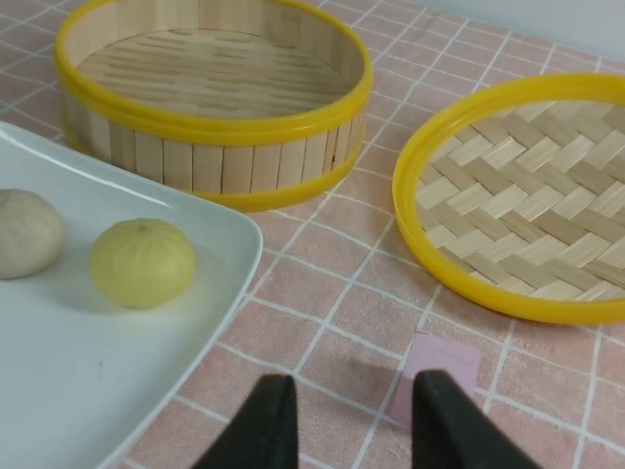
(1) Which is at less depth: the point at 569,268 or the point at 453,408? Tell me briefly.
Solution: Should be the point at 453,408.
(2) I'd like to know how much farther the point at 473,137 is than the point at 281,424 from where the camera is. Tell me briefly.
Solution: Around 42.9 cm deeper.
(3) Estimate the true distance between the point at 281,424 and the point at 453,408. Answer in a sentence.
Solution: That's roughly 2.5 cm.
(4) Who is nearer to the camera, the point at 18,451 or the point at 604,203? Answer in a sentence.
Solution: It's the point at 18,451.
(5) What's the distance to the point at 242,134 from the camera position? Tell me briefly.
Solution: Roughly 43.2 cm.
